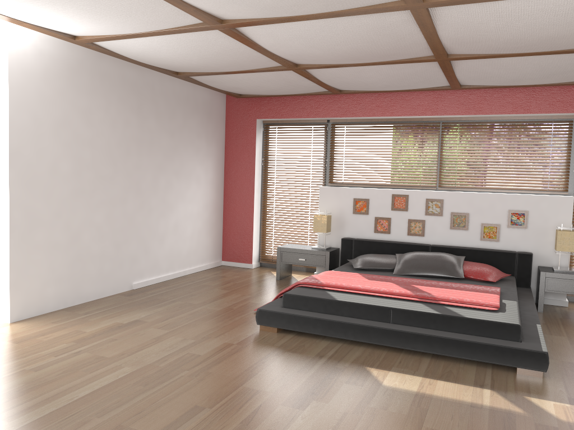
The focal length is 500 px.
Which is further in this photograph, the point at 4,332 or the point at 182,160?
the point at 182,160

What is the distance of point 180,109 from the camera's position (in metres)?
6.13

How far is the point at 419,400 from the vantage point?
2.94 metres

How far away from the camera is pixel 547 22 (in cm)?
316

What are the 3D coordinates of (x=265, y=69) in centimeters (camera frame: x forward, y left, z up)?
(495, 21, 145)

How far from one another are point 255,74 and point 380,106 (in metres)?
1.81

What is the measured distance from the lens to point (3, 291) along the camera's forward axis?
415cm

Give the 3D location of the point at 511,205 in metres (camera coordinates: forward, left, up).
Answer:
(5.58, -2.52, 0.10)

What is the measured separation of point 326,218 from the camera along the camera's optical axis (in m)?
6.15

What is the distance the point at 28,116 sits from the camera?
4.19 meters

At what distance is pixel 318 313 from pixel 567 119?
148 inches

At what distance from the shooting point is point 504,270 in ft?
18.0

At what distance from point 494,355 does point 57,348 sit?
122 inches

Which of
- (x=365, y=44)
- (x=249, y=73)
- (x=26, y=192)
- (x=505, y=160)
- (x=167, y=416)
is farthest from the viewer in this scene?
(x=505, y=160)

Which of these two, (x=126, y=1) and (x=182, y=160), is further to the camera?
(x=182, y=160)

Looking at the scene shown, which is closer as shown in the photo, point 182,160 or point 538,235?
point 538,235

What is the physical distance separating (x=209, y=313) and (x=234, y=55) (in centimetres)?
235

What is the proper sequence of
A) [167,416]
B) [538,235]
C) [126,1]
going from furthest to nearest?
1. [538,235]
2. [126,1]
3. [167,416]

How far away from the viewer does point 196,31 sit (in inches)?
146

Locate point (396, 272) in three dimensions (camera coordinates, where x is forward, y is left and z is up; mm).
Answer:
(5269, -1161, -615)

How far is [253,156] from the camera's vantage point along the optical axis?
6956mm

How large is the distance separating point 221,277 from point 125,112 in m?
2.35

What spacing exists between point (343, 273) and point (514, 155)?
8.37 ft
